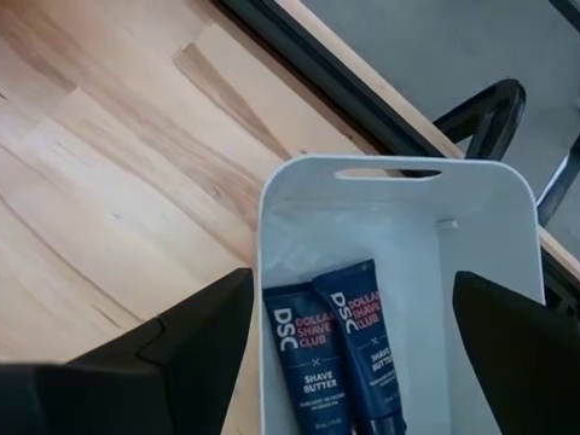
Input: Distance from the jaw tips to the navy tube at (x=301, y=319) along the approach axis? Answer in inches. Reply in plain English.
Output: To be level with the navy tube at (x=301, y=319), the gripper must still advance 4.0 in.
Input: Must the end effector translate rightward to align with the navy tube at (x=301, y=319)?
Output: no
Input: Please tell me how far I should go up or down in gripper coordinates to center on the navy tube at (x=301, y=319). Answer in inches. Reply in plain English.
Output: The TCP, moving up or down in the gripper's frame to center on the navy tube at (x=301, y=319), needs to go 3.2 in down.
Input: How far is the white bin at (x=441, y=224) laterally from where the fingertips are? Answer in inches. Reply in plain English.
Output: To line the gripper up with the white bin at (x=441, y=224), it needs to move 2.8 in to the right.
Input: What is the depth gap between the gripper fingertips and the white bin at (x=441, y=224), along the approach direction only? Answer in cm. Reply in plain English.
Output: Ignoring sideways offset, the white bin at (x=441, y=224) is ahead of the fingertips along the gripper's pointing direction by 14.9 cm.
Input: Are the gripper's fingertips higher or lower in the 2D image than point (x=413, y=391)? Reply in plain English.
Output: The gripper's fingertips are higher in the 2D image.
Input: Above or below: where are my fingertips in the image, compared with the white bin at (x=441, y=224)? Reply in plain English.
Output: The fingertips appear below the white bin at (x=441, y=224) in the image.
